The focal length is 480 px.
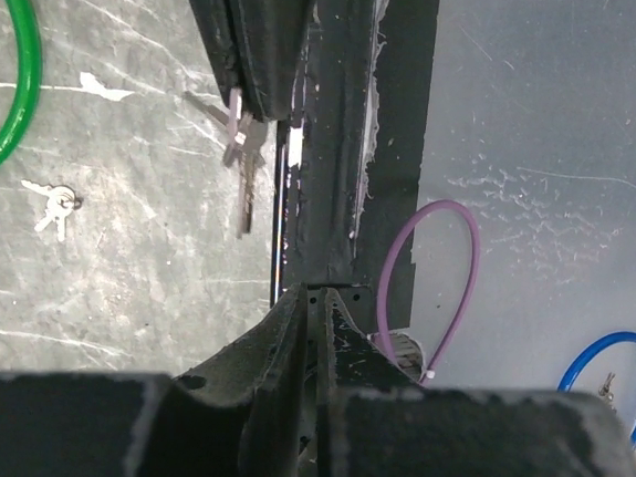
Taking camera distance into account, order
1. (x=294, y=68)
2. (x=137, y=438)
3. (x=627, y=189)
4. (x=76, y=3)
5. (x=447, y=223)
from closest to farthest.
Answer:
(x=137, y=438) → (x=294, y=68) → (x=76, y=3) → (x=447, y=223) → (x=627, y=189)

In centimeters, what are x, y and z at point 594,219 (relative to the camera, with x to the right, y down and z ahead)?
(29.7, -2.0, 50.0)

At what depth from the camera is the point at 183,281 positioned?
37.9 centimetres

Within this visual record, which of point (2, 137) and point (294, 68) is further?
point (2, 137)

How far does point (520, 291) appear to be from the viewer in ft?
1.616

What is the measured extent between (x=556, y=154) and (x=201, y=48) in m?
0.341

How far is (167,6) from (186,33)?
20 mm

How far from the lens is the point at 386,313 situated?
441mm

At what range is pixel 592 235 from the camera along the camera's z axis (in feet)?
1.658

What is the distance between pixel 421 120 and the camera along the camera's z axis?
0.400 m

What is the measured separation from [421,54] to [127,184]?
24.9cm

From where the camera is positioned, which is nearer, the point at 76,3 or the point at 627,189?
the point at 76,3

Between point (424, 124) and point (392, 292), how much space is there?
15.2cm

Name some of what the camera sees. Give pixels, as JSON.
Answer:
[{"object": "held keys", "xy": [238, 141]}]

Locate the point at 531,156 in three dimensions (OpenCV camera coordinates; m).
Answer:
(0.204, -0.078, 0.449)

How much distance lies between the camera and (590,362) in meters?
0.558

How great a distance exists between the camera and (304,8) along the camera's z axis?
0.112 metres

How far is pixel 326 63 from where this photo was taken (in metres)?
0.365
